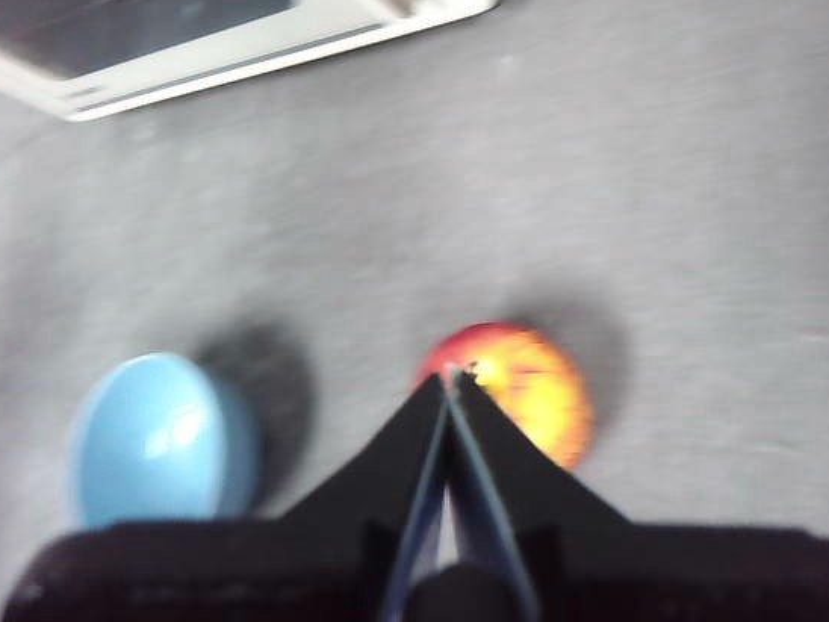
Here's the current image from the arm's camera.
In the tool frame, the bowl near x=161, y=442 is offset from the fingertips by 0.183 m to the left, 0.194 m down and 0.246 m forward.
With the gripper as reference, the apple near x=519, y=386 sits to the right.
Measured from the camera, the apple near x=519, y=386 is 0.277 m away.
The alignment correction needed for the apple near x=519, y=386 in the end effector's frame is 0.028 m to the right and 0.077 m down.
